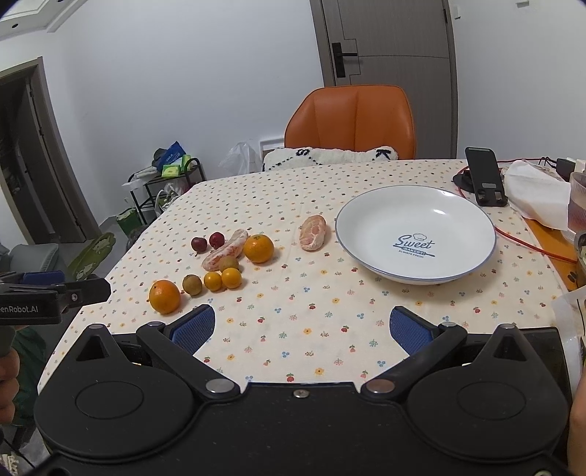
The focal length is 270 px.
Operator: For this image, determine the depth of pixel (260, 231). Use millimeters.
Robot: 421 mm.
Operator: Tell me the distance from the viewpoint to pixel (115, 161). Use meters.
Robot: 1.981 m.
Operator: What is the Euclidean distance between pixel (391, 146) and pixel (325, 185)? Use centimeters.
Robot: 37.0 cm.
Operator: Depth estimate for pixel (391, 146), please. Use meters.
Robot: 0.760 m.
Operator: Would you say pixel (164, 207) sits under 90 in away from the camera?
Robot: Yes.
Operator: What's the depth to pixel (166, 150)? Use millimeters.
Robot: 1862 mm.
